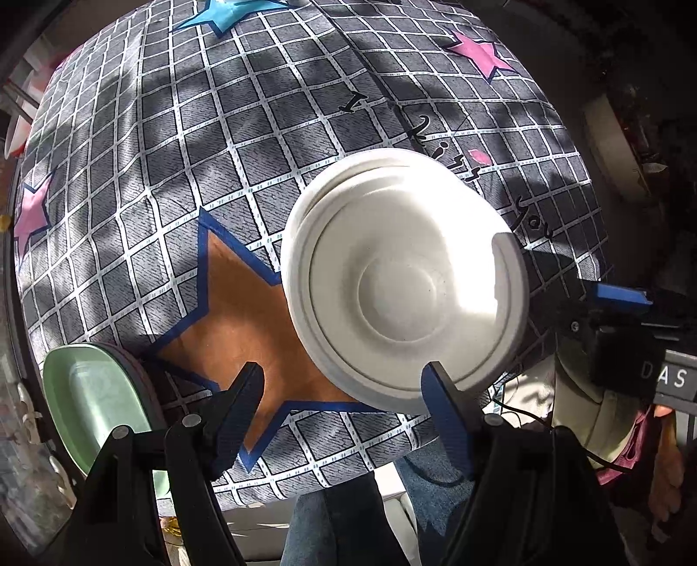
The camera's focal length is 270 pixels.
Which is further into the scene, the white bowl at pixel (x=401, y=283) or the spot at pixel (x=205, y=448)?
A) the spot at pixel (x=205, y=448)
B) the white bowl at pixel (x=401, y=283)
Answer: B
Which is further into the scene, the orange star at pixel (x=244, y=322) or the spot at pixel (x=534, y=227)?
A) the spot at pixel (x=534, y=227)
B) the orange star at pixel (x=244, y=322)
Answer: A
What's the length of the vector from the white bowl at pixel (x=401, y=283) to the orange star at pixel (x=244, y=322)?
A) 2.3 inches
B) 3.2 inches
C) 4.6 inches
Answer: C
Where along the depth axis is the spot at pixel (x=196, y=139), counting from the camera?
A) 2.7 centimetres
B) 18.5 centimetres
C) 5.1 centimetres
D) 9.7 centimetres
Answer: B
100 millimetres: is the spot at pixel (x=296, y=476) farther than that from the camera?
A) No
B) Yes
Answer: B
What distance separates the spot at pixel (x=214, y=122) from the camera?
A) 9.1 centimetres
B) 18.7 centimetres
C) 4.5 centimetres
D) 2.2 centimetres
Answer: B
